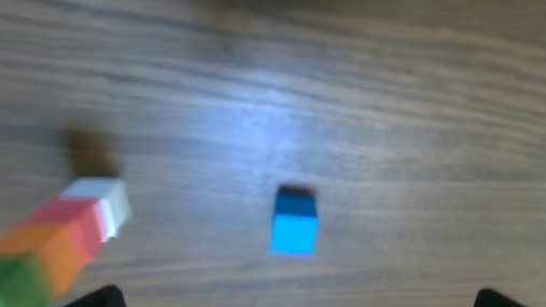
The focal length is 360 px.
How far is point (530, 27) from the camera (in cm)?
18.9
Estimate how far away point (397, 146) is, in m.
0.214
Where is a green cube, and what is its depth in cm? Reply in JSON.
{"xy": [2, 292], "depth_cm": 13.2}
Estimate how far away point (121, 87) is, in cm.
18.8
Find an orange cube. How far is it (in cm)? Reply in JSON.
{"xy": [45, 240], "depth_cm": 15.8}
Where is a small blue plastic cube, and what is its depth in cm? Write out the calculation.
Position in the image: (295, 217)
Opposite edges: (292, 255), (298, 194)
Span in the image = sqrt((298 - 292)^2 + (255 - 194)^2) = 61 px
Real span ≈ 3.7 cm
Depth = focal length * real span / span in the image = 360 * 3.7 / 61 = 21.8 cm
